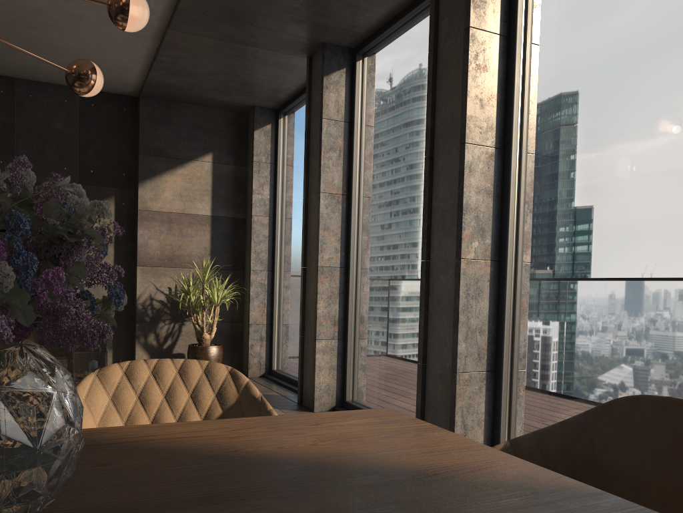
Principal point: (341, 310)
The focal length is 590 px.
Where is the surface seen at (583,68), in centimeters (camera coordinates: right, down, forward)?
(113, -113, 275)

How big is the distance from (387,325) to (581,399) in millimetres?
1836

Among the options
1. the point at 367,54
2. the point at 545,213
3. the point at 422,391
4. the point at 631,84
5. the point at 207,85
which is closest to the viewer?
the point at 631,84

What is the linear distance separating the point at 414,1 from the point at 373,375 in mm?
2682

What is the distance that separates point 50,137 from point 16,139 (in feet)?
1.03

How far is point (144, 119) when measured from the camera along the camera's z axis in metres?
6.31

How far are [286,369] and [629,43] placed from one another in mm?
4576

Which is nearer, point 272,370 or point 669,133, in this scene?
point 669,133

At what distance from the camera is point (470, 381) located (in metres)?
3.16

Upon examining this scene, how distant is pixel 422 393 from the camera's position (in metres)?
3.43

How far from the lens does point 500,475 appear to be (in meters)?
0.84

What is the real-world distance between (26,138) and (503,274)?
5218 mm

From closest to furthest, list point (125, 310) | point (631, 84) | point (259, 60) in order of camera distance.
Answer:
point (631, 84) < point (259, 60) < point (125, 310)

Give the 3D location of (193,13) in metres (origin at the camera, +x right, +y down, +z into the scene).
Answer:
(-1.09, -2.17, 4.31)

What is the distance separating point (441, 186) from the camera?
10.9 feet

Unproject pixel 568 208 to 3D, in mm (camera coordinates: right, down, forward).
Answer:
(1089, -491, 2824)

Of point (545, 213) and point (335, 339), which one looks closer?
point (545, 213)

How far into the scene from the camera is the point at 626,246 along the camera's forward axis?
253 centimetres

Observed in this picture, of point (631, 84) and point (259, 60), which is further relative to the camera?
point (259, 60)

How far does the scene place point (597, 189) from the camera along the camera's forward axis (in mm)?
2673

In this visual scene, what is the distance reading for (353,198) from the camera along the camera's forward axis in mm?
4857

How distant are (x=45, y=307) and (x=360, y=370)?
4266 millimetres

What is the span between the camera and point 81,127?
622 cm
